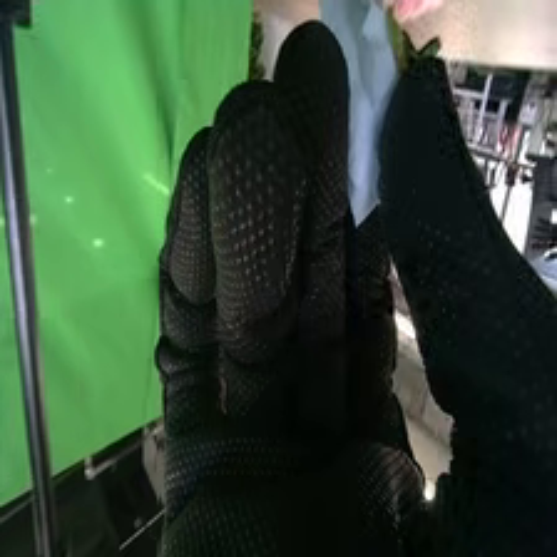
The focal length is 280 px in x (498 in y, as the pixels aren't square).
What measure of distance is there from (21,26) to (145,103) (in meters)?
0.904

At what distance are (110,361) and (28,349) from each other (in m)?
1.033

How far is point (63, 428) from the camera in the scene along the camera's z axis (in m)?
1.135

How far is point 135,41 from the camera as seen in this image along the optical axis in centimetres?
101.3

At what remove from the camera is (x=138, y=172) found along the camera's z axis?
1.116 meters

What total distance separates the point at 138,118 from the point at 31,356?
35.57 inches

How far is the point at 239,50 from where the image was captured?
1.319m

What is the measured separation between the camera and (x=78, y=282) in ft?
3.453

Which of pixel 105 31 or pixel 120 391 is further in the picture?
pixel 120 391

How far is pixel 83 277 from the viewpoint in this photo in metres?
1.060

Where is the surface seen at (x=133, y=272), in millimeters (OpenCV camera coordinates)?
(-631, -10, 1190)

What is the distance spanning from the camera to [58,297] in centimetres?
101.7

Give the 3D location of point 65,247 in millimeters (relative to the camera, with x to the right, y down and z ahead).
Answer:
(-774, -59, 1000)

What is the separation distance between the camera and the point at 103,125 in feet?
3.268

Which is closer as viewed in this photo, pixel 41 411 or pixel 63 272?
pixel 41 411

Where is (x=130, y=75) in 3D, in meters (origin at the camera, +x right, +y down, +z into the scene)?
(-0.553, -0.415, 1.024)

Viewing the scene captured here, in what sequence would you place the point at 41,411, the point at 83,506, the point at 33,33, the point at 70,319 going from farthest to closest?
the point at 83,506 > the point at 70,319 > the point at 33,33 > the point at 41,411

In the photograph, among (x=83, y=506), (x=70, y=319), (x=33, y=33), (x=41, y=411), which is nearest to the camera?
(x=41, y=411)

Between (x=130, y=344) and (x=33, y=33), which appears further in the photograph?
(x=130, y=344)

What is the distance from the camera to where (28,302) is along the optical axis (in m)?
0.294

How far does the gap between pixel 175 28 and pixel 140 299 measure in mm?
656

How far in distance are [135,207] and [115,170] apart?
0.365 ft

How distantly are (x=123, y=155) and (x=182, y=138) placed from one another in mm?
243
